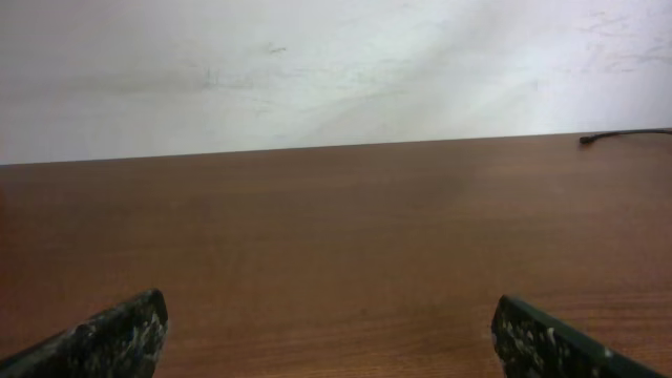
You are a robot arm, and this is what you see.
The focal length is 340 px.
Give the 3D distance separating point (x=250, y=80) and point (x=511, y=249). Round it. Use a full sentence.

The real-world distance between point (x=250, y=80) and point (x=511, y=249) is approximately 46 centimeters.

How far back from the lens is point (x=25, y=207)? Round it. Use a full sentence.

Point (x=25, y=207) appears at a camera distance of 47 centimeters.

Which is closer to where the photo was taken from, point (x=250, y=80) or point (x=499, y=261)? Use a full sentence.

Between point (x=250, y=80) and point (x=499, y=261), the one closer to the camera is point (x=499, y=261).

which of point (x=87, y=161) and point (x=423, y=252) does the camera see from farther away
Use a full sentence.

In terms of distance to the camera, between point (x=87, y=161) and point (x=423, y=252) the larger belongs to point (x=87, y=161).

